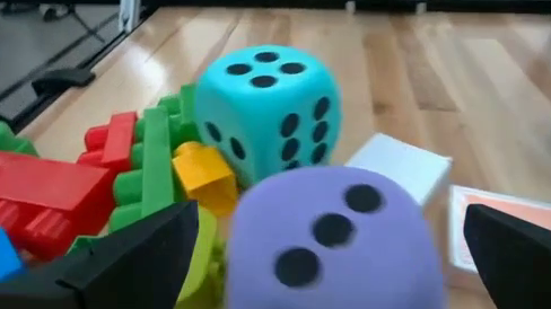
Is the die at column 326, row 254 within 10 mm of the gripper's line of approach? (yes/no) No
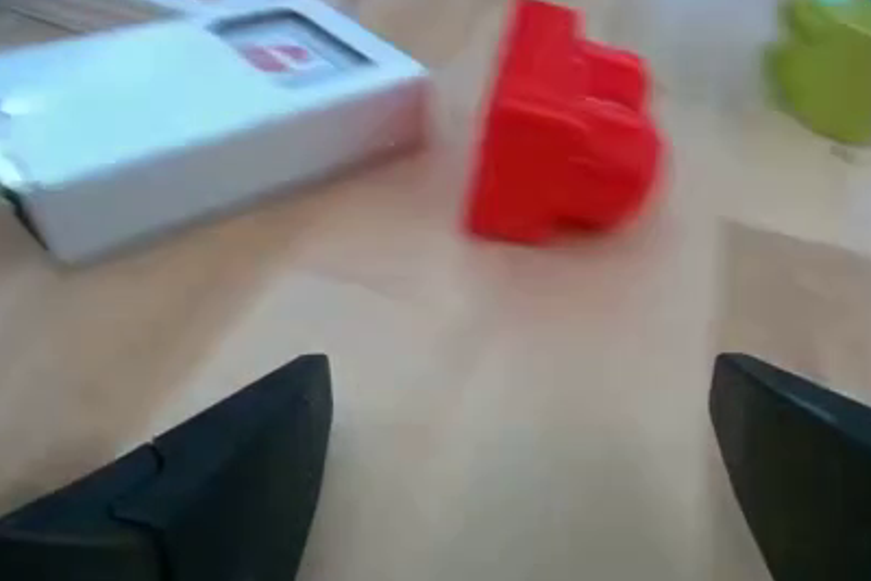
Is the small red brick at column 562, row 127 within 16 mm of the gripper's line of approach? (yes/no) No
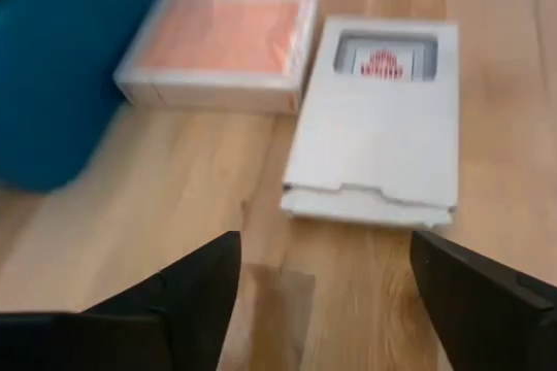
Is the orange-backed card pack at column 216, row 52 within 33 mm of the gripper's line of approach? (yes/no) No
